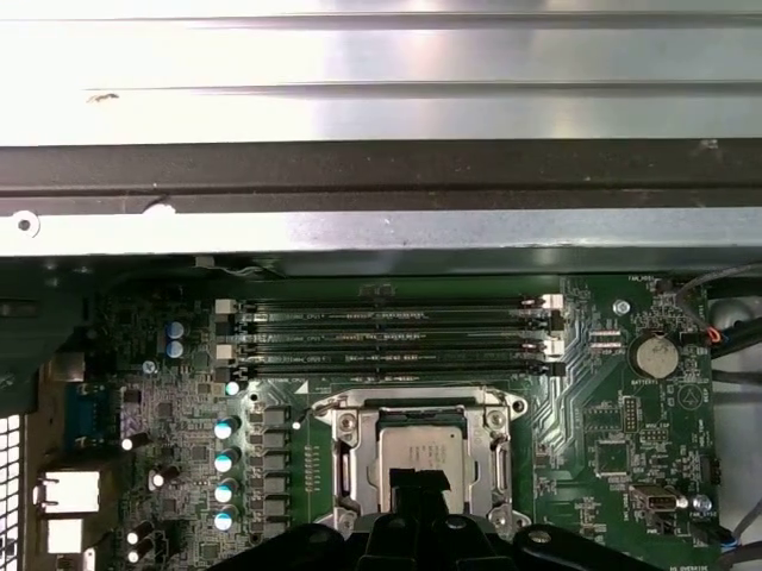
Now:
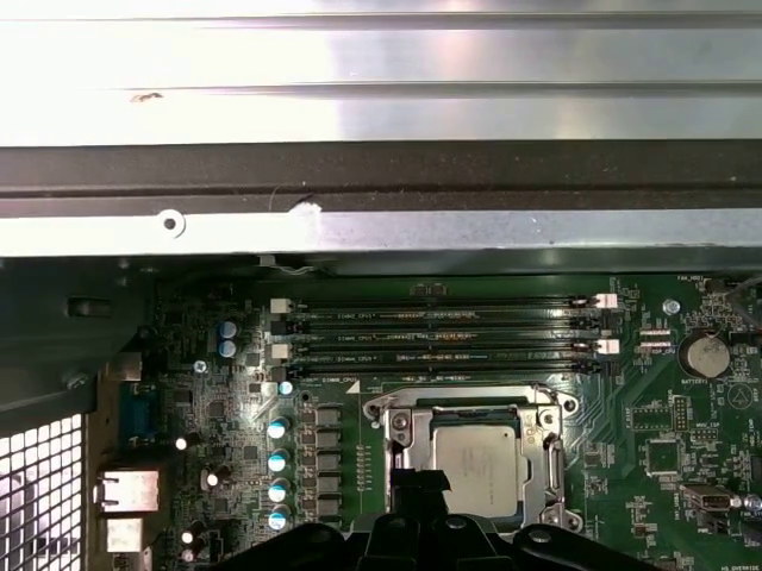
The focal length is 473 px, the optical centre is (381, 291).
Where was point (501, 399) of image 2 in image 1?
[449, 399]
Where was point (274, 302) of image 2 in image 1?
[219, 303]
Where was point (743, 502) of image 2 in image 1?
[691, 503]
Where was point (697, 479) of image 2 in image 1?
[646, 480]
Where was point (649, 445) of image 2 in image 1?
[598, 446]
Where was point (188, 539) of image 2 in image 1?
[133, 540]
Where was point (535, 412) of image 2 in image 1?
[482, 412]
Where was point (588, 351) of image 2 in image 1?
[535, 352]
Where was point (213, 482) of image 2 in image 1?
[159, 482]
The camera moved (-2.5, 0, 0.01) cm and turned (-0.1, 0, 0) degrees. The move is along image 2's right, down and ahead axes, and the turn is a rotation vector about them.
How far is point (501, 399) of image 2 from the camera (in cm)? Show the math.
In image 1: (449, 399)
Lens distortion: small
With the camera's turn undone = (449, 399) rotated by (0.1, 0, 0) degrees = (449, 398)
Parallax in x = 449 - 501 = -52 px
Pixels from centre = 449 - 381 = 68 px
Depth = (focal length * move right - pixels from centre * move ahead) / parallax = (473 * (-2.5) - 68 * 0.01) / (-52) = (-1182.5 - 0.68) / (-52) = -1183.18 / (-52) = 22.8 cm
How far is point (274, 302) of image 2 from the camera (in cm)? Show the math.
In image 1: (219, 303)
Lens distortion: small
With the camera's turn undone = (219, 303) rotated by (0.1, 0, 0) degrees = (219, 302)
Parallax in x = 219 - 274 = -55 px
Pixels from centre = 219 - 381 = -162 px
Depth = (focal length * move right - pixels from centre * move ahead) / parallax = (473 * (-2.5) - (-162) * 0.01) / (-55) = (-1182.5 - (-1.62)) / (-55) = -1180.88 / (-55) = 21.5 cm
